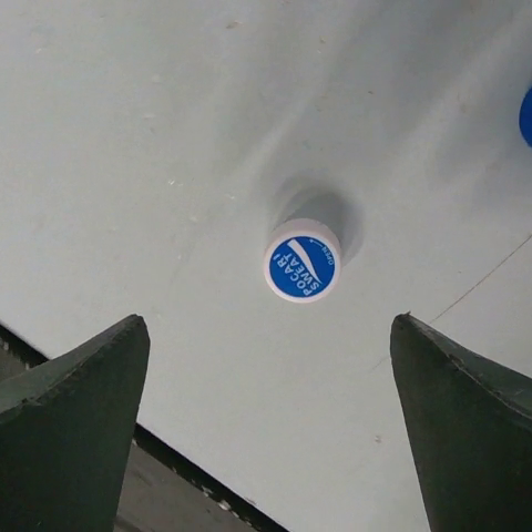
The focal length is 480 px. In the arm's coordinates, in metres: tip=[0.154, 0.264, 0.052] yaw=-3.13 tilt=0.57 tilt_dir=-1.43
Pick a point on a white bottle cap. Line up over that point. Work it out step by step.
White bottle cap: pixel (303, 252)
Going straight down, the gripper lands at: (276, 287)
Offset right in the picture ≈ 0.009 m
Offset up in the picture ≈ 0.014 m
Picture right, in the arm's axes = (cos(yaw), sin(yaw)) = (cos(-3.13), sin(-3.13)) = (-1.000, -0.012)
Picture up, in the arm's axes = (-sin(yaw), cos(yaw)) = (0.012, -1.000)
Move = offset right · picture right + offset up · picture up = 0.009 · (-1.000, -0.012) + 0.014 · (0.012, -1.000) = (-0.009, -0.014) m
New position = tip + move = (0.154, 0.264) + (-0.009, -0.014) = (0.145, 0.250) m
Length of the move = √((-0.009)² + (-0.014)²) = 0.017 m
Lined up to begin with (within 0.02 m)? 0.017 < 0.02, so yes
